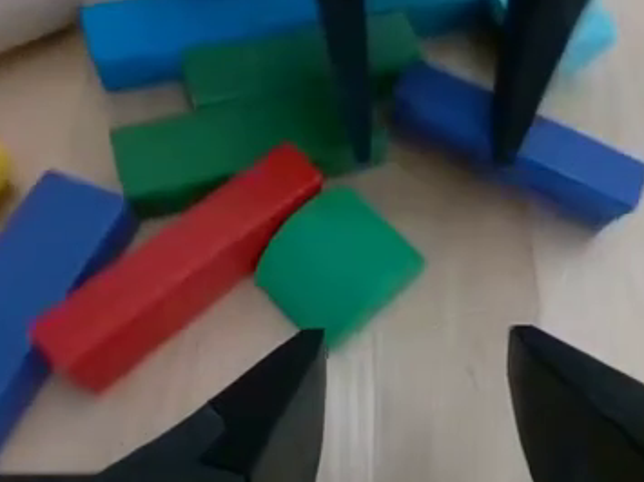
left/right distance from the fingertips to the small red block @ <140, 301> left by 5.9 cm
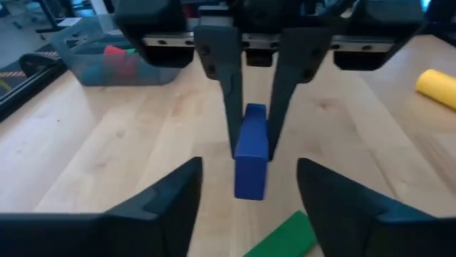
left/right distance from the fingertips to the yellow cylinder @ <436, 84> right by 24.2 cm
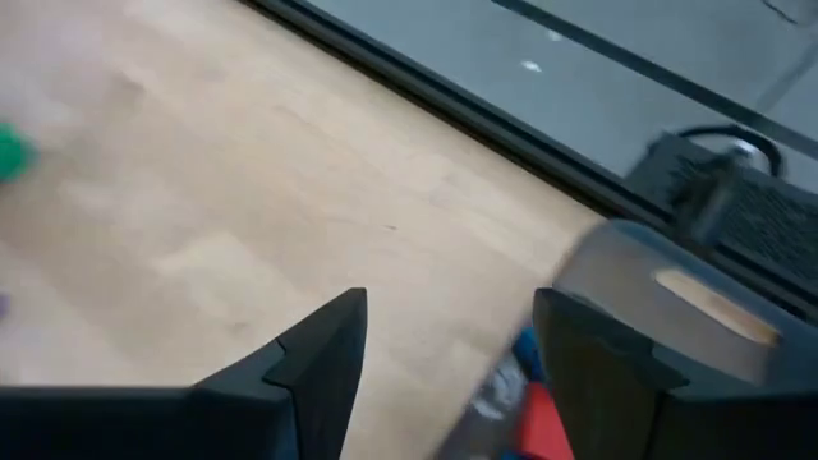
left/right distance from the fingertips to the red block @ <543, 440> right by 5.8 cm
